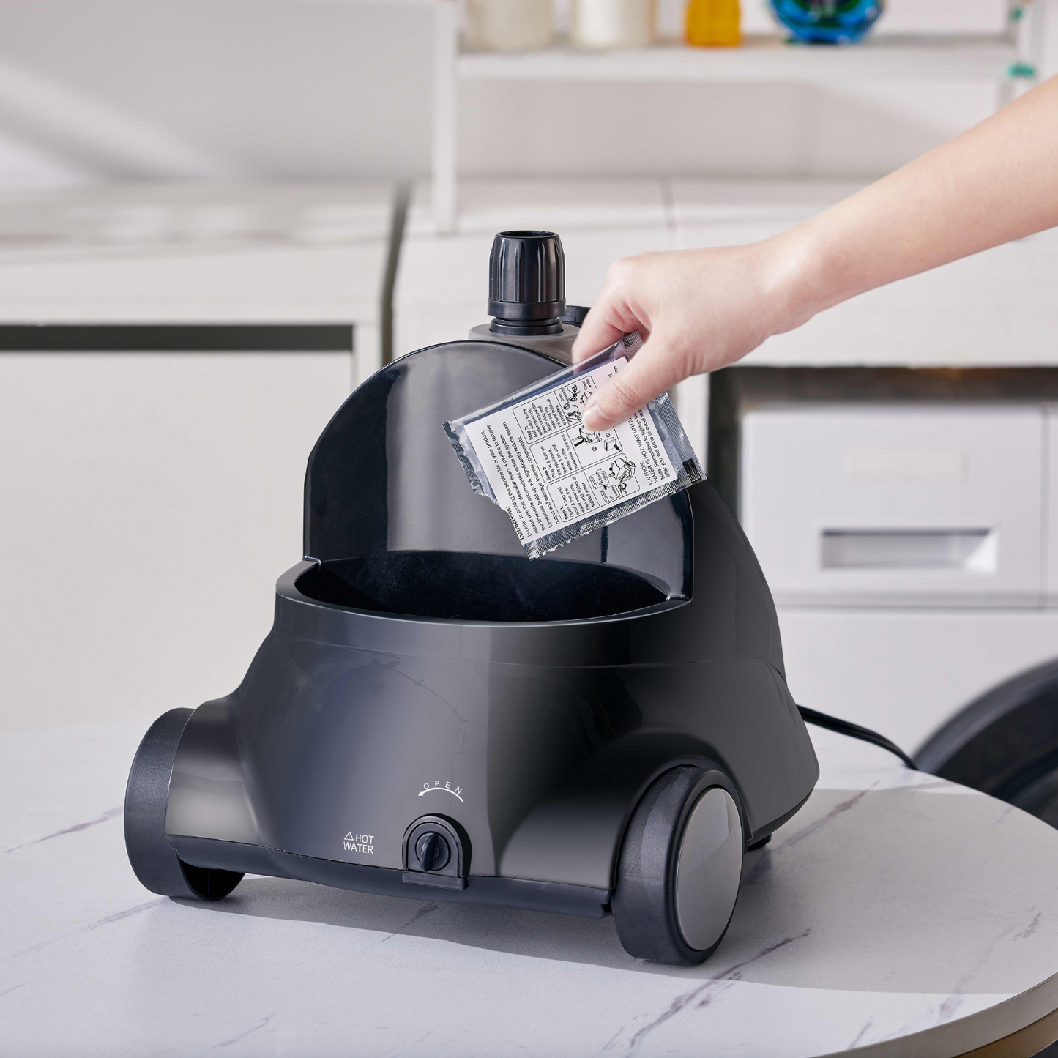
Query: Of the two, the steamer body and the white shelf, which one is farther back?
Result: The white shelf
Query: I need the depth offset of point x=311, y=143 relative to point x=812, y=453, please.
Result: 0.57 m
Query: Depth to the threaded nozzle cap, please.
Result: 1.08 m
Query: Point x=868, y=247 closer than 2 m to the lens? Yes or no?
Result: Yes
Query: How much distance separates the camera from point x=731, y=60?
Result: 2.12 m
